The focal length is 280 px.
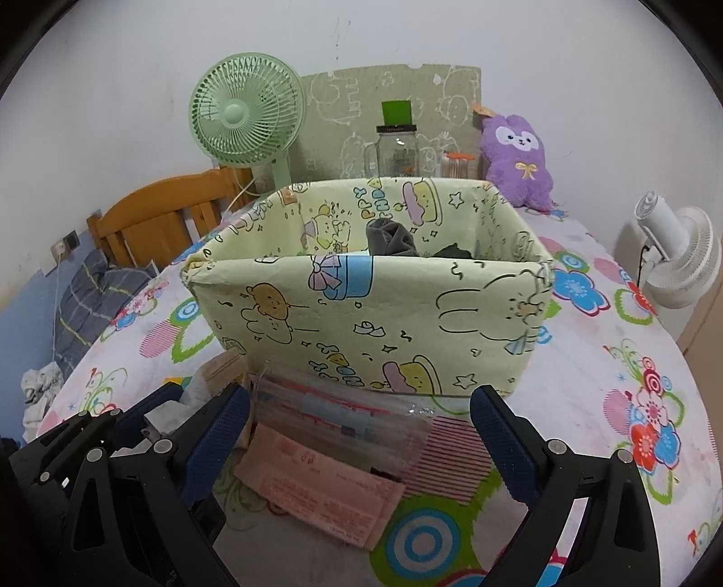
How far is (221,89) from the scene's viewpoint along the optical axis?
11.79 inches

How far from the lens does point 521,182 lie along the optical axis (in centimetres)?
39.4

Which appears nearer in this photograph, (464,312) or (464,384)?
(464,312)

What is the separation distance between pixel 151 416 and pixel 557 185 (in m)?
0.777

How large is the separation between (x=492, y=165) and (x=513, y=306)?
455 millimetres

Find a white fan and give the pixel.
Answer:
(678, 253)

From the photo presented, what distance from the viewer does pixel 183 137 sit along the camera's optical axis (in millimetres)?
555

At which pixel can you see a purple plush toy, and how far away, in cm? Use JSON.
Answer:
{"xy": [518, 158], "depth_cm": 38.8}

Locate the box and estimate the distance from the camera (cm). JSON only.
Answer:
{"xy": [371, 316], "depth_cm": 12.8}

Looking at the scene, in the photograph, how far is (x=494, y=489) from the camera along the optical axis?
11.5 cm

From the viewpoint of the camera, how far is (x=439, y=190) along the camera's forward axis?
0.220 m

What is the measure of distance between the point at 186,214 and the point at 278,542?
897 mm

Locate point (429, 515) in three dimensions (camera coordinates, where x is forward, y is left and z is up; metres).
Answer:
(0.111, -0.036, -0.106)

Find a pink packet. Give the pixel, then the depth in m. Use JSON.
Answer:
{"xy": [326, 488], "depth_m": 0.118}

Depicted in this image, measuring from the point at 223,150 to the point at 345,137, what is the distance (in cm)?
28.1

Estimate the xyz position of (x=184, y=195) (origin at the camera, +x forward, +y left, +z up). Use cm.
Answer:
(65.0, 51.6, 33.7)

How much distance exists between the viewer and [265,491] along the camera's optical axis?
0.122 metres

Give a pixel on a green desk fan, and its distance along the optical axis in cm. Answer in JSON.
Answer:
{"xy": [244, 122], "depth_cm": 34.1}

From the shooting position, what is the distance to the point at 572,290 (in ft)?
0.758

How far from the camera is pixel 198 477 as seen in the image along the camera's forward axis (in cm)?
6.3

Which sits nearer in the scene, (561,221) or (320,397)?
(320,397)

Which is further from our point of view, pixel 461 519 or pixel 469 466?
pixel 469 466

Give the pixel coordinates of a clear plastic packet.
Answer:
[344, 411]
